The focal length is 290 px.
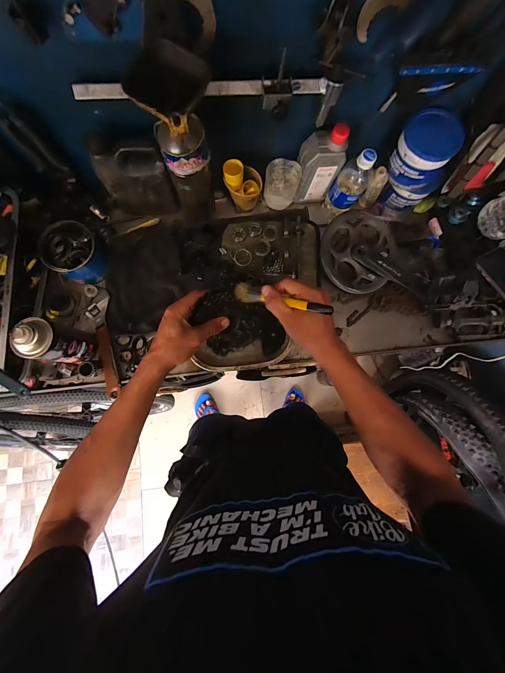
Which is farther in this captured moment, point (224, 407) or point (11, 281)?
point (224, 407)

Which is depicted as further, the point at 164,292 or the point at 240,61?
the point at 164,292

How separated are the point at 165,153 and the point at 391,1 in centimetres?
35.3

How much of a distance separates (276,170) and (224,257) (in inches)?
8.46

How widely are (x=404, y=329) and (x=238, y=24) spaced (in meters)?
0.60

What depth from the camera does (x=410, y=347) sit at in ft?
2.06

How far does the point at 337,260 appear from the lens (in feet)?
2.02

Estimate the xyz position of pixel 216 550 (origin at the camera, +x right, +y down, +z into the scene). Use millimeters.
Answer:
(-30, 172, 240)

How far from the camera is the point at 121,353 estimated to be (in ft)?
1.93

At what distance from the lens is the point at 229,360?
1.899 feet

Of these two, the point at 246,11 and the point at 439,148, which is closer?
the point at 246,11

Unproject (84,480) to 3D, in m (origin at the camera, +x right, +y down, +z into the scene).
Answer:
(-0.205, 0.174, 0.354)

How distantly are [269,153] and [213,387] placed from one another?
1.11 meters

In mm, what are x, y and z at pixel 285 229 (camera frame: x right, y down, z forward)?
(75, -246, 638)

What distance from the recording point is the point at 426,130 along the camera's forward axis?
19.59 inches

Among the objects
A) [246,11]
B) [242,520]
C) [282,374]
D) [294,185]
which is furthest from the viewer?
[282,374]

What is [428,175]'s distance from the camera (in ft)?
1.84

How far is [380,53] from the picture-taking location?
340 mm

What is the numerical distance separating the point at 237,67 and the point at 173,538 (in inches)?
23.24

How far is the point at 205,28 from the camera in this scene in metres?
0.34

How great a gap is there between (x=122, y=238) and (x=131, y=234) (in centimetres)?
2.2

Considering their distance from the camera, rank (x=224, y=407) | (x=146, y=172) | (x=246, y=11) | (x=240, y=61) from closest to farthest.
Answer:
(x=246, y=11)
(x=240, y=61)
(x=146, y=172)
(x=224, y=407)

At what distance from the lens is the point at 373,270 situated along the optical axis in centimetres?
62.4
